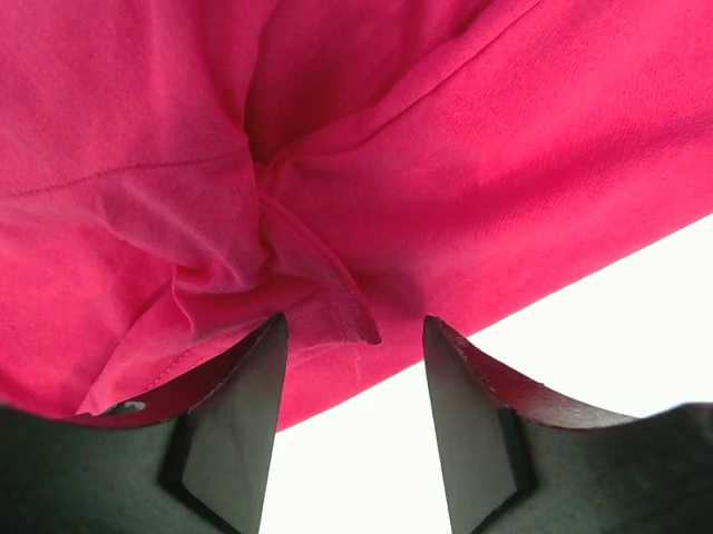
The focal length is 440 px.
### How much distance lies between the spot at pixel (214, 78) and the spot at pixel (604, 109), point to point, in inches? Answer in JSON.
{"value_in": 4.0}

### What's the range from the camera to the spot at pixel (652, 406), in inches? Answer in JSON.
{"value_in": 7.2}

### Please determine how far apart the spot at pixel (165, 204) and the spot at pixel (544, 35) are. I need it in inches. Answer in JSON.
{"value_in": 4.2}

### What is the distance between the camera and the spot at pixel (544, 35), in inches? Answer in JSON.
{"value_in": 4.0}

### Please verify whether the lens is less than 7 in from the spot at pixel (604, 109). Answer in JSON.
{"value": true}

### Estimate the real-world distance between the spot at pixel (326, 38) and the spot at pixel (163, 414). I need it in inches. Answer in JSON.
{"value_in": 3.7}

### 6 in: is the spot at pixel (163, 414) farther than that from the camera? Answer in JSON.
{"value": false}

